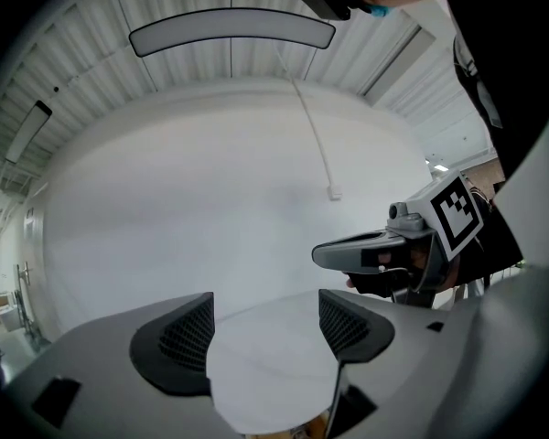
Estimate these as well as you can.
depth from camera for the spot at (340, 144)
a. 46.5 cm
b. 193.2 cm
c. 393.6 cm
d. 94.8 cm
d. 94.8 cm
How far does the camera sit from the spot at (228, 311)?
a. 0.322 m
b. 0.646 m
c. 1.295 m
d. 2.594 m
b. 0.646 m
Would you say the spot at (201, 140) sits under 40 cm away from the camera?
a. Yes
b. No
b. No
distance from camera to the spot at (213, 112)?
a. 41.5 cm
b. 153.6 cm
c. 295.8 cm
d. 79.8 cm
d. 79.8 cm
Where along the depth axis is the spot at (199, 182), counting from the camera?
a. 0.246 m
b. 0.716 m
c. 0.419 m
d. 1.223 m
b. 0.716 m
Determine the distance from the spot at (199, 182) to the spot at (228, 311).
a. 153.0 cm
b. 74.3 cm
b. 74.3 cm
